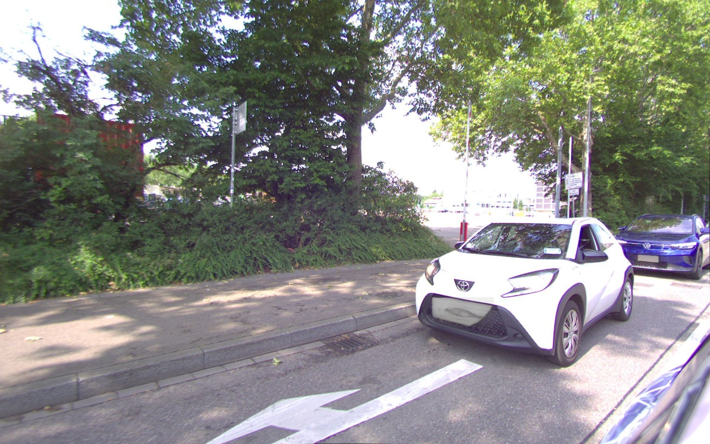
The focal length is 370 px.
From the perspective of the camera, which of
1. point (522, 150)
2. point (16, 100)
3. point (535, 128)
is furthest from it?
point (522, 150)

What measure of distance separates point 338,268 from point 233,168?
3.16m

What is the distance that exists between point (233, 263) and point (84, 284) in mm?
2391

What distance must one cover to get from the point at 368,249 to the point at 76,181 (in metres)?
6.20

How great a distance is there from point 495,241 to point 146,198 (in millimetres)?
6509

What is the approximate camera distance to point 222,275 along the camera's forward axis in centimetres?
699

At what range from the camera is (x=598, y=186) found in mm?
22708

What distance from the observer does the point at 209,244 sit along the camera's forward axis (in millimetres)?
6997

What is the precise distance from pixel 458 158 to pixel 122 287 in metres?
26.2

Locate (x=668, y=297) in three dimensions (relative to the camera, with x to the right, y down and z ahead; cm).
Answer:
(584, 141, 674)

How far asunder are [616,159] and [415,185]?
70.4 ft

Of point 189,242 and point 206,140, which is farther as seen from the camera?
point 206,140

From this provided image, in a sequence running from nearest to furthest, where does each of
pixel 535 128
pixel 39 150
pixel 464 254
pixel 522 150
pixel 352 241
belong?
pixel 464 254 → pixel 39 150 → pixel 352 241 → pixel 535 128 → pixel 522 150

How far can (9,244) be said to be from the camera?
18.4 feet

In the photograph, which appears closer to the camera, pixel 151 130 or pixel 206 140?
pixel 151 130

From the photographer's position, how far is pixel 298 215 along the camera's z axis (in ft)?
28.2

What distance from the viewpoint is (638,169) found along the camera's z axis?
2777 centimetres

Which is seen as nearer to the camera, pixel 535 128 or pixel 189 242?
pixel 189 242

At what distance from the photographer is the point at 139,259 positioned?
20.6 ft

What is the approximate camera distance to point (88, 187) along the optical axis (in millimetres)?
6686

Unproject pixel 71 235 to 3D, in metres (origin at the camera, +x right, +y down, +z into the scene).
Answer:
(-4.50, 0.27, 5.91)

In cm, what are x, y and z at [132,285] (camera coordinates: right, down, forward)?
(-355, 105, 598)

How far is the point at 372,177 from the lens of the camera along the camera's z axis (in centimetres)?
1094
